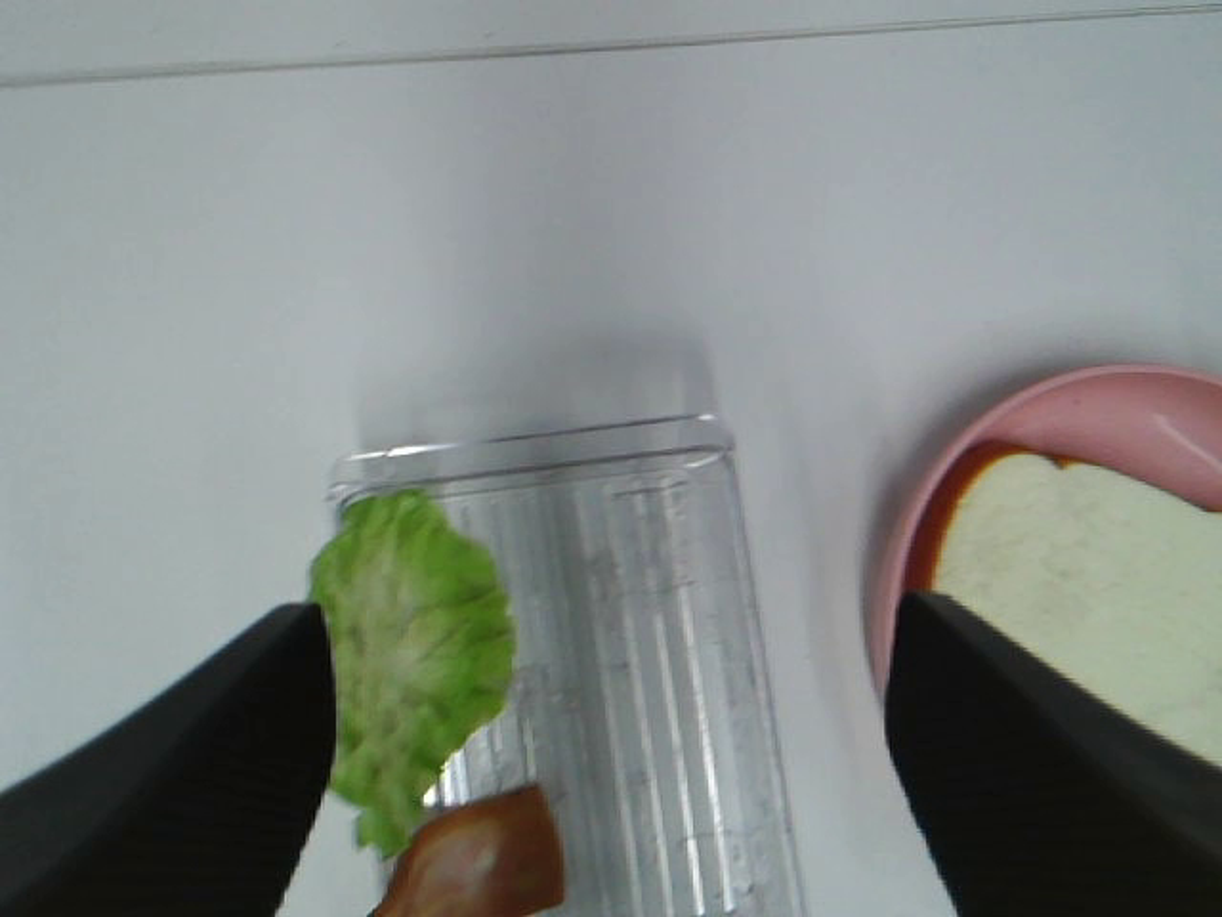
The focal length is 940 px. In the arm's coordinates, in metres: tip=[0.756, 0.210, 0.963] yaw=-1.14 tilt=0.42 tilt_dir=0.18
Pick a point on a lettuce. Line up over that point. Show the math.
Lettuce: pixel (409, 593)
Where the gripper would land: (523, 530)
Gap right in the picture ≈ -0.039 m
Gap up in the picture ≈ -0.021 m
Picture right, in the arm's axes = (cos(yaw), sin(yaw)) = (cos(-1.14), sin(-1.14)) = (0.418, -0.909)
Picture up, in the arm's axes = (-sin(yaw), cos(yaw)) = (0.909, 0.418)
Move = gap right * picture right + gap up * picture up = -0.039 * (0.418, -0.909) + (-0.021) * (0.909, 0.418) = (-0.035, 0.027) m
Goal = tip + move = (0.756, 0.210) + (-0.035, 0.027) = (0.721, 0.237) m
Length of the move = sqrt((-0.035)^2 + 0.027^2) = 0.044 m
Lined up before moving (within 0.02 m)? 0.044 >= 0.02, so no
